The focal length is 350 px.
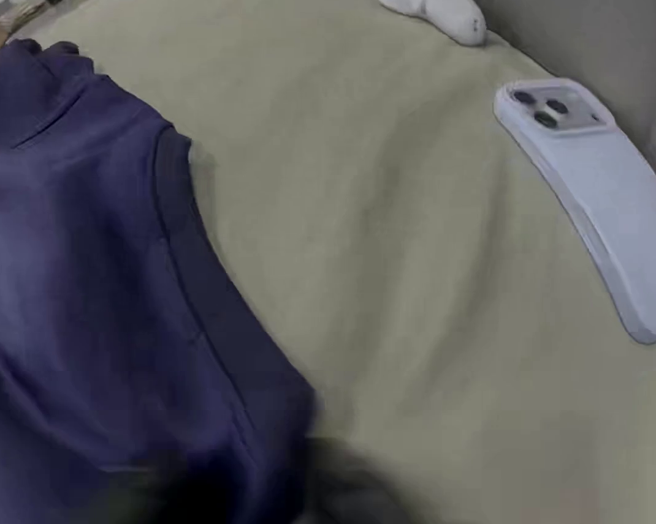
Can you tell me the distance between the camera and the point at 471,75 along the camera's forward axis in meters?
0.204

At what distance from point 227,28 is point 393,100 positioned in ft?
0.650

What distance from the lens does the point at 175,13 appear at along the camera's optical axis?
336mm

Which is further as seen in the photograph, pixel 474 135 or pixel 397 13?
pixel 397 13

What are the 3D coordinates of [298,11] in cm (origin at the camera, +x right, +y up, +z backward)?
(-1.4, 23.8, -27.9)

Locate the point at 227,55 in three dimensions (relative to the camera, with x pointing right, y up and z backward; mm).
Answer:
(-72, 171, -246)

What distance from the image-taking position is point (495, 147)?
0.171 metres

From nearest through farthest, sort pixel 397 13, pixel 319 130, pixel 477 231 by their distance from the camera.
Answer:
pixel 477 231, pixel 319 130, pixel 397 13

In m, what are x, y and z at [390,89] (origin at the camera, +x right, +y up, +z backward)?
(0.042, 0.105, -0.200)

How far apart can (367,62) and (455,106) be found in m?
0.072

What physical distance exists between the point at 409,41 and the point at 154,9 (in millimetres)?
375

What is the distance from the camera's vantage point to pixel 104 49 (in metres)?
0.320

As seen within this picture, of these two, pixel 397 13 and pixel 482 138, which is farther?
pixel 397 13

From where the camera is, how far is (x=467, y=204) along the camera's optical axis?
0.164m

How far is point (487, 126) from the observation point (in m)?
0.179

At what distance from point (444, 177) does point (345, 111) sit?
6.8 cm

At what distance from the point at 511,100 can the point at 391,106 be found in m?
0.074

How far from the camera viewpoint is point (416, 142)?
181mm

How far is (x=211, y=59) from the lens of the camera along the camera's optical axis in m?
0.247

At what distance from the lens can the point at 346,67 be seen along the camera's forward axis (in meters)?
0.217

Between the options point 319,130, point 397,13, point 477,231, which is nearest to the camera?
point 477,231

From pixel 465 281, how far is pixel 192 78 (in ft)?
0.778

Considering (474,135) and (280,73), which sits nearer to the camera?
(474,135)
